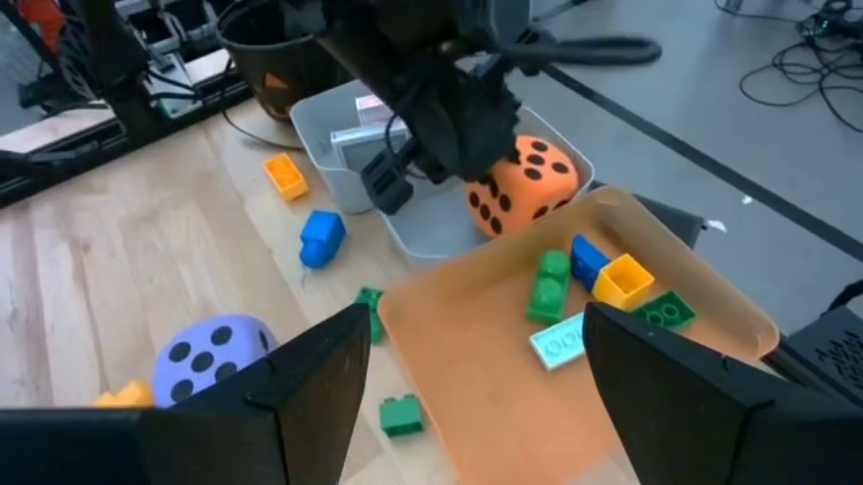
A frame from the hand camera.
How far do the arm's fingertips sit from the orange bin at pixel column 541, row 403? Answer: 28.5cm away.
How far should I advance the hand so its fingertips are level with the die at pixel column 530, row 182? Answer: The die at pixel column 530, row 182: 27.7cm.
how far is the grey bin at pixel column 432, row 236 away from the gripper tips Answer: Something like 36.8cm.
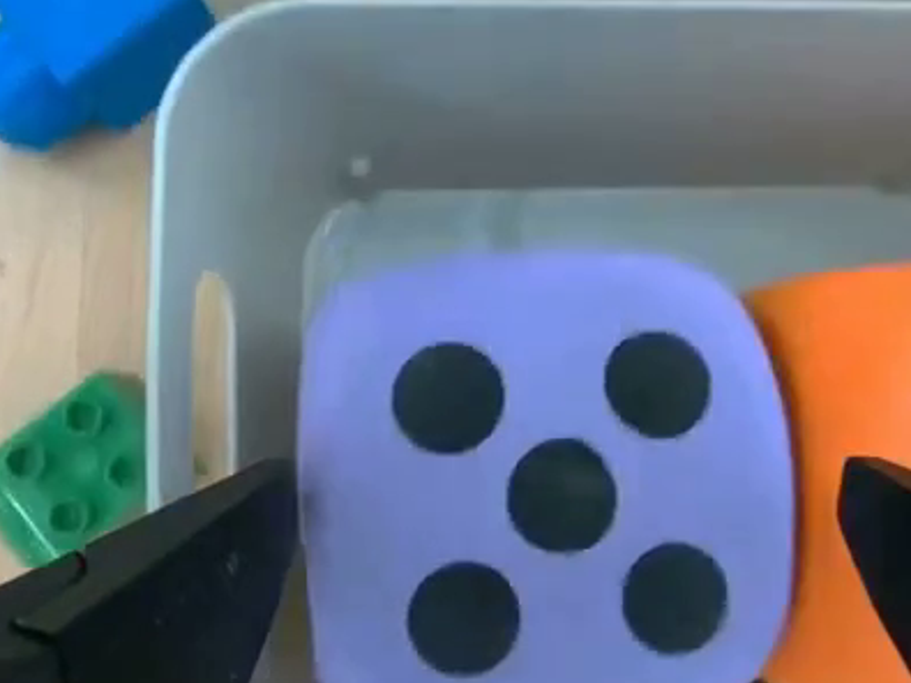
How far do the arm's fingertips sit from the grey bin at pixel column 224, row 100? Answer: 8.4cm away.
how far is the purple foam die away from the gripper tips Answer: Something like 0.4cm.
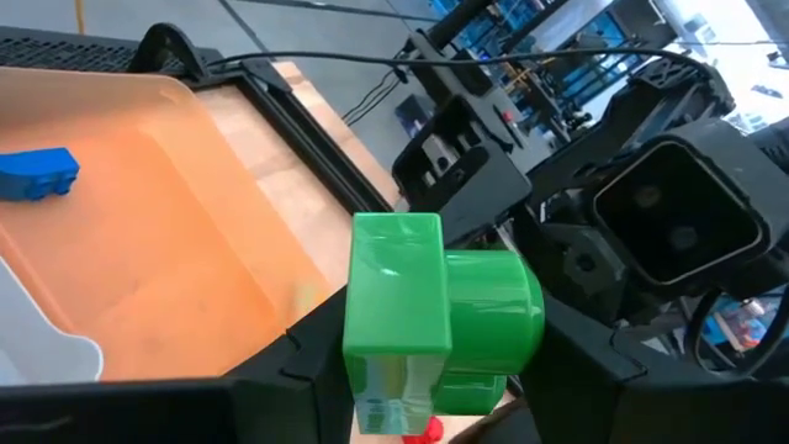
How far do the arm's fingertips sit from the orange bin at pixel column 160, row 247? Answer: 31.1cm away.
